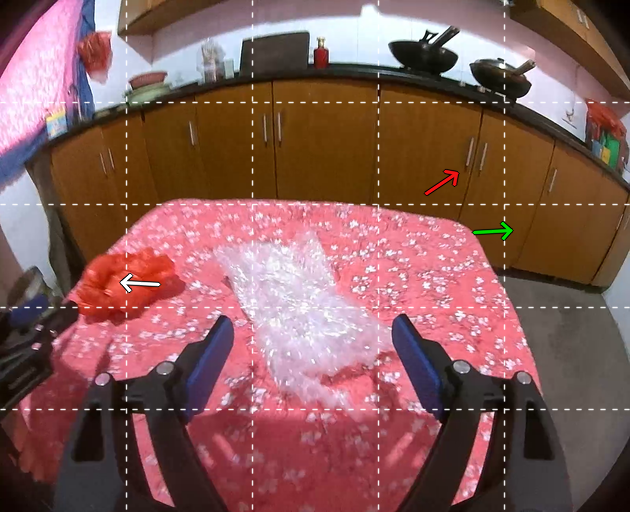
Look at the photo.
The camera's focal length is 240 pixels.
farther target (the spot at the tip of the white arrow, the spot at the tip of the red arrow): The spot at the tip of the red arrow.
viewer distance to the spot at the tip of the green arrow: 78.9 cm.
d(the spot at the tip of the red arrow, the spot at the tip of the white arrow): 96.0 cm.
